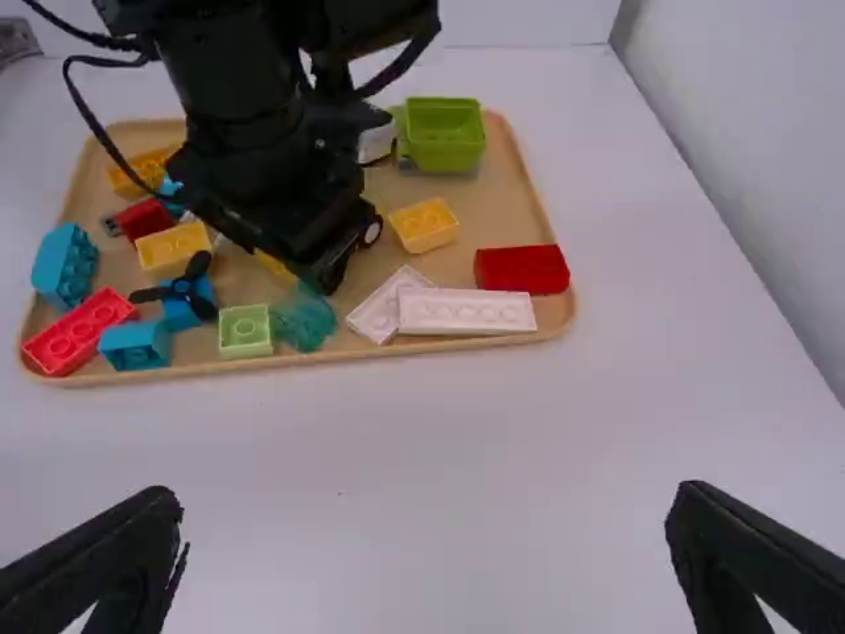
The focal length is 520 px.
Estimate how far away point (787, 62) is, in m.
0.41
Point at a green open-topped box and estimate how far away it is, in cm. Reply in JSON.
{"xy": [445, 136], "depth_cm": 46.2}
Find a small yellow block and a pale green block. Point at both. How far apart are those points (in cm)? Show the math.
Small yellow block: pixel (424, 225), depth: about 39.8 cm
Pale green block: pixel (244, 332), depth: about 33.9 cm
Gap in the image plane: about 14.3 cm
Depth gap = 39.8 - 33.9 = 5.9 cm
Straight-line distance = sqrt(gap in the image plane^2 + depth gap^2) = sqrt(14.3^2 + 5.9^2) = 15.5 cm
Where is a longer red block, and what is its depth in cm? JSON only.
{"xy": [79, 332], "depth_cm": 33.9}
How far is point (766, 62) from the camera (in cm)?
42.9
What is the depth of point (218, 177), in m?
0.28
